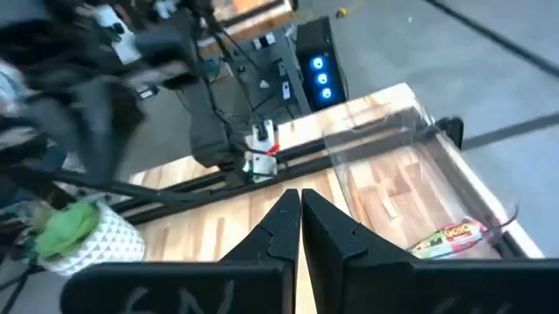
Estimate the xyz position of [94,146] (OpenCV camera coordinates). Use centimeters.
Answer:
(-13.0, -0.6, 20.1)

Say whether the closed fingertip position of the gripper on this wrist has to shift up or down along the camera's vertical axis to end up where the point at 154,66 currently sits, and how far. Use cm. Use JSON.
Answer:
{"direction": "up", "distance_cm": 9.1}

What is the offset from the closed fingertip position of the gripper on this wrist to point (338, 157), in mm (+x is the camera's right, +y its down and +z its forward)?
(109, -12, 449)

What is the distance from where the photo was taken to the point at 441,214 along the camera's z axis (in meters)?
0.419

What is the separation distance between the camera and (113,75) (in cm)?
22.7

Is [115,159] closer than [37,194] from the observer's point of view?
Yes

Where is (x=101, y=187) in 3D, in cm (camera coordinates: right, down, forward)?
(-12.2, 2.4, 19.7)

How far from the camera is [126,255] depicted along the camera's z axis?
534 mm

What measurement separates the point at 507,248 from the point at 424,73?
1.914 metres

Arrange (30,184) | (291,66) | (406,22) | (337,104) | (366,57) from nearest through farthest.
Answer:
(30,184)
(291,66)
(337,104)
(366,57)
(406,22)

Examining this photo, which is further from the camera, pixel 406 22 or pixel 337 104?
pixel 406 22

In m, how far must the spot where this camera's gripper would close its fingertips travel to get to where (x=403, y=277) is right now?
0.070

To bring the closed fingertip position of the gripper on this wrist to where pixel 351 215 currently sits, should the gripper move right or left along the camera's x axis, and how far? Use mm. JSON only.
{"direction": "right", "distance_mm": 113}

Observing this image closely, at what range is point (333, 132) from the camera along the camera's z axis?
60.9 centimetres

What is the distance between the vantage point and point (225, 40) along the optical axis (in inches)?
54.96

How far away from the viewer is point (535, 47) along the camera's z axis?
5.806 ft

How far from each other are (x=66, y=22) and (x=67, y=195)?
1.493 ft

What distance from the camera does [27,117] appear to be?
0.202 meters

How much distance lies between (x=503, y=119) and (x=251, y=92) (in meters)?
1.712

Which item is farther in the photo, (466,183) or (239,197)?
(239,197)

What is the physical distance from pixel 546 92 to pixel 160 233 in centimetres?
198.2

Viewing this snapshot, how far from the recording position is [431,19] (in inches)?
96.73

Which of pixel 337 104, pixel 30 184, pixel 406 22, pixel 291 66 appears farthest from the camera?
pixel 406 22

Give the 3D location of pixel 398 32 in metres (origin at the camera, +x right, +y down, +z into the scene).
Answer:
(1.075, -1.075, 2.498)

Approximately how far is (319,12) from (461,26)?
1.723m

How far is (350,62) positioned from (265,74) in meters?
0.739

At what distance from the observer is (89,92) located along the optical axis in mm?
208
